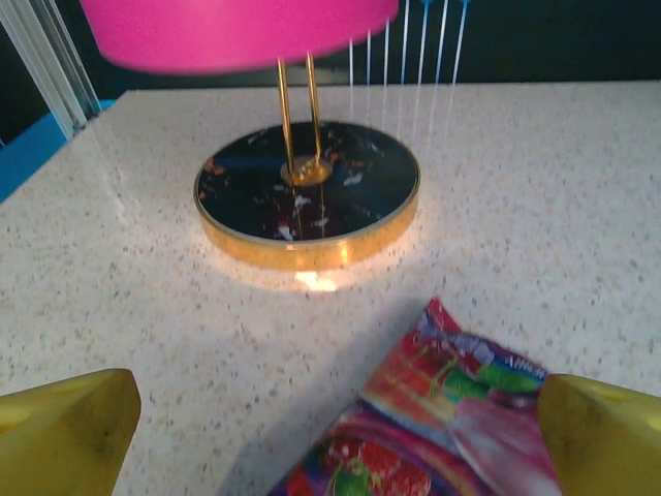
Prompt: Need to know how much deeper point (121, 298) is than the colourful snack packet located at (434, 413).
Response: ~0.093 metres

Prompt: What's the camera depth reading for point (544, 464)?
Response: ~0.125 metres

Prompt: Point (606, 302) nearer to the lens than point (426, 61)?
Response: yes

Prompt: What's the distance to point (371, 350) from the camera position?
Response: ~0.196 metres

Prompt: Estimate the distance from the camera to point (25, 466).
Response: ~0.063 metres

Prompt: How far away does point (579, 386) sit from the point where this was shot?
Response: ~0.080 metres

Prompt: Please determine how far apart the colourful snack packet located at (434, 413) and point (606, 302) are.
Response: ~0.134 metres

